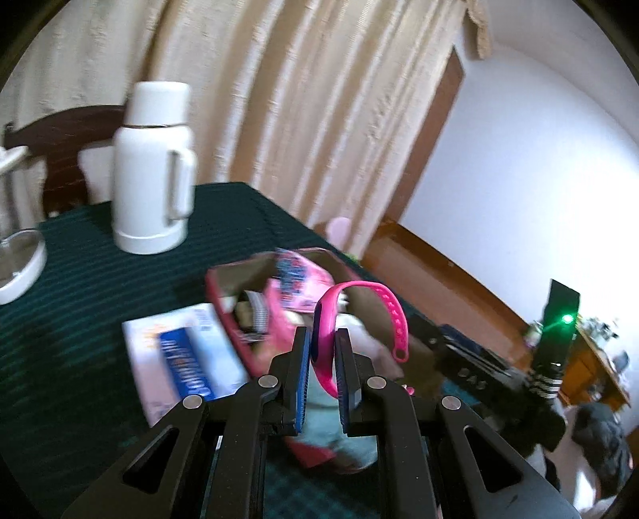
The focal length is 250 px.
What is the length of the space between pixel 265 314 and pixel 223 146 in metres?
0.564

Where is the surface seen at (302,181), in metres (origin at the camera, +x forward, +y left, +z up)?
(0.876, 0.067, 0.331)

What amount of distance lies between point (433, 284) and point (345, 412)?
2390 mm

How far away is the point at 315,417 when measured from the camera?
138 mm

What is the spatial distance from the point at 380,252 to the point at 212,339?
224.5 cm

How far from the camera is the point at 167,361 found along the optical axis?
156 mm

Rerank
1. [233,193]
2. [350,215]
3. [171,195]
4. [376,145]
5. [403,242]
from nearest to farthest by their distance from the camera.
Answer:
[171,195], [233,193], [376,145], [350,215], [403,242]

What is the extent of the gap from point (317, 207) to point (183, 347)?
1.023 m

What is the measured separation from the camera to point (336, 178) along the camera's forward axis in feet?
3.571

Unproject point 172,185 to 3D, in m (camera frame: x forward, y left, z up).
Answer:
(0.263, 0.190, 0.110)

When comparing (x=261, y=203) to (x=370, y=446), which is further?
(x=261, y=203)

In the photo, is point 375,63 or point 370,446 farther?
point 375,63

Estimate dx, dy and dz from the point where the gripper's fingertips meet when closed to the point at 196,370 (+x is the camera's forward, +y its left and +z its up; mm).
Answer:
(31, 95, -42)

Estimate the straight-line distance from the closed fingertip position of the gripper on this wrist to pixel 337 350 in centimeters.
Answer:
3.1

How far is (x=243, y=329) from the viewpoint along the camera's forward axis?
8.64 inches

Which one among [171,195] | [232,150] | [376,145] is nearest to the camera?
[171,195]

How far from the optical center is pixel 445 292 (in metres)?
2.176

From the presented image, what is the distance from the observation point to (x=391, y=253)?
2.388m

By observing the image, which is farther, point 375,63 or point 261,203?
point 375,63

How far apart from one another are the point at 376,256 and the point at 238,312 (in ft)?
6.878

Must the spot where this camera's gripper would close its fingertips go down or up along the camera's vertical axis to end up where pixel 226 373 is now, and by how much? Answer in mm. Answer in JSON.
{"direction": "down", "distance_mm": 46}

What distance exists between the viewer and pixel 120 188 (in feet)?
0.768

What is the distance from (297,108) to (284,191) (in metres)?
0.321

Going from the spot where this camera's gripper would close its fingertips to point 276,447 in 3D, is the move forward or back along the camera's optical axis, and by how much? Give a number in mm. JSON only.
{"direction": "forward", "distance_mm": 46}

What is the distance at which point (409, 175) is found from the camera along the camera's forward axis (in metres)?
2.092

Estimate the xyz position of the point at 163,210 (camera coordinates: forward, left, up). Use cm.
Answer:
(28.2, 21.6, 8.3)

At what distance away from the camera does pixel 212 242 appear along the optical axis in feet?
1.234
